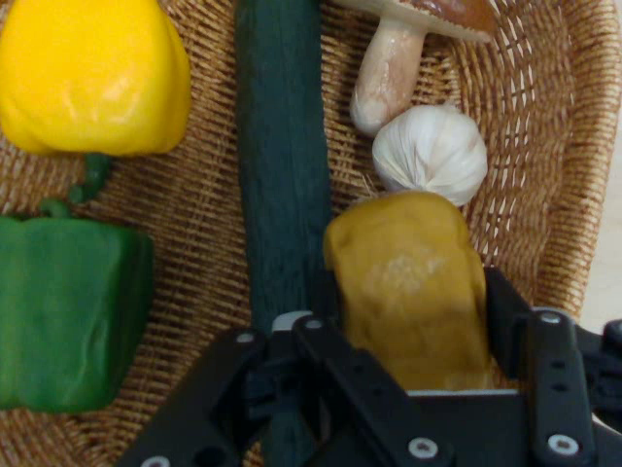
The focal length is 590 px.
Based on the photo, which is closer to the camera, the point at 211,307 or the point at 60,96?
the point at 60,96

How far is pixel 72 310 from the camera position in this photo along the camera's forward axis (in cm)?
22.2

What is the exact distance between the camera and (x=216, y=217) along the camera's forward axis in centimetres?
28.7

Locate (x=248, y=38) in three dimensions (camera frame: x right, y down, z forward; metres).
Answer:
(-0.029, -0.089, 0.271)

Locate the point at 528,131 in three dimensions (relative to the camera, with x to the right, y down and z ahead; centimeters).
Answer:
(9.5, -4.4, 25.9)

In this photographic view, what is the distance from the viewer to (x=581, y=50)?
23.4 cm

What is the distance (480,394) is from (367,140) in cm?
19.0

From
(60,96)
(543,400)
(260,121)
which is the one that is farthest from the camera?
(260,121)

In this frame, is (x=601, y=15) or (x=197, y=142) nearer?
(x=601, y=15)

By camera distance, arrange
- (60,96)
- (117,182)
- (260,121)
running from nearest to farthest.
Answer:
(60,96) → (260,121) → (117,182)

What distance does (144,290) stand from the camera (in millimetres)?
264

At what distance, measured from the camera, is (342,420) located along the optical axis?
0.376 feet

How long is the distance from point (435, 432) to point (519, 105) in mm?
210

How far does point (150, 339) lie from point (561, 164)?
0.195 m

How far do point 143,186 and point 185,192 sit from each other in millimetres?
21

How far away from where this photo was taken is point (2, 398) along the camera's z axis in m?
0.218

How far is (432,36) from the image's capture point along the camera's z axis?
0.960ft

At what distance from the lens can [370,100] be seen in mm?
266

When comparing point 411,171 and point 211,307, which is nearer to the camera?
point 411,171

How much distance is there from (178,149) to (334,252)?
0.137 m

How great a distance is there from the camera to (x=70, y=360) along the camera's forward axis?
22.0 cm

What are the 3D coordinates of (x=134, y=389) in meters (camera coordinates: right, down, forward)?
(-0.082, 0.073, 0.275)

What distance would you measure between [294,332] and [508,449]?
0.196 feet
